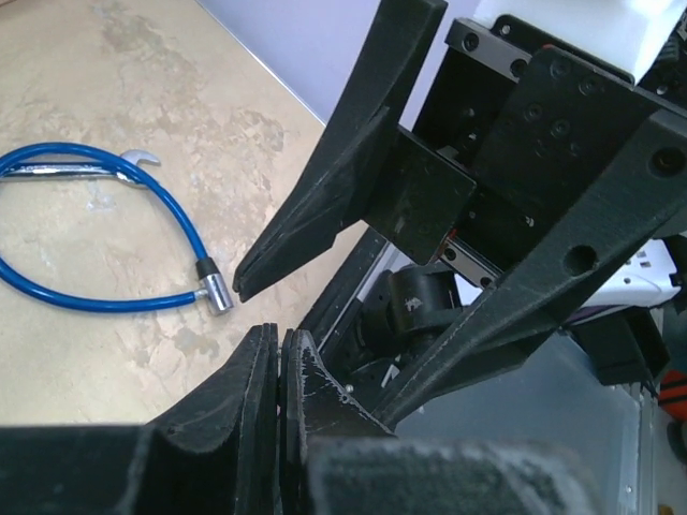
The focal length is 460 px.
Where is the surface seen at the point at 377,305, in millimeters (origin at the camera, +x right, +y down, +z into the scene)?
(41, 60, 583)

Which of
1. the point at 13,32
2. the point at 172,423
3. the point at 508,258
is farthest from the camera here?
the point at 13,32

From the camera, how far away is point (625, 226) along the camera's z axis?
0.131m

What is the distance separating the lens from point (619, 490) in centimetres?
72.8

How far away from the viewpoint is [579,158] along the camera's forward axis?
0.494 ft

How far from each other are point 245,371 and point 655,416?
3.312 feet

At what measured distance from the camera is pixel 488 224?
7.33 inches

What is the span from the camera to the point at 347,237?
63.8 centimetres

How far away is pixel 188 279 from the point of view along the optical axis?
0.479m

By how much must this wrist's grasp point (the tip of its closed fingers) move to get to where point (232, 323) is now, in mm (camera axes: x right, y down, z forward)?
(-100, 45, 339)

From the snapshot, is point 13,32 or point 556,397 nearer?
point 13,32

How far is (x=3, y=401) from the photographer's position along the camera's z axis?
34.4 cm

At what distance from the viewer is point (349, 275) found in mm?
607

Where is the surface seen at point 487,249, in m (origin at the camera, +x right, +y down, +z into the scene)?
(0.057, -0.003, 0.190)

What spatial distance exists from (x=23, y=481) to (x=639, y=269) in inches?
21.03

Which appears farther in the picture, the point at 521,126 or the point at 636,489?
the point at 636,489

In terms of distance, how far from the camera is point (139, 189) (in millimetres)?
490

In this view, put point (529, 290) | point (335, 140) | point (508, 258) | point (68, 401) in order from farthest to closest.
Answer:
1. point (68, 401)
2. point (508, 258)
3. point (335, 140)
4. point (529, 290)

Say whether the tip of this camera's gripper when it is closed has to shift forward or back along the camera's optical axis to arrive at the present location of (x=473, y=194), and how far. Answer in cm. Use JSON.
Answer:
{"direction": "forward", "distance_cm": 3.3}

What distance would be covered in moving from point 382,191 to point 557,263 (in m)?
0.085

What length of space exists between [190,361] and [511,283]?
0.376 meters

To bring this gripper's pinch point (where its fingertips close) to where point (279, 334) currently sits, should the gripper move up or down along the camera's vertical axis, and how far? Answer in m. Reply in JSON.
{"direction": "down", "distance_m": 0.061}

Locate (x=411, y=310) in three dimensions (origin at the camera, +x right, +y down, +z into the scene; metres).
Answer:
(0.066, 0.053, 0.464)

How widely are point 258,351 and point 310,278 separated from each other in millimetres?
459

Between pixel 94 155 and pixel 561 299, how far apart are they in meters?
0.462

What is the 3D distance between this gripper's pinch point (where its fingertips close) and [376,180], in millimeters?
76

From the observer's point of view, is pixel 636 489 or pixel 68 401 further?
pixel 636 489
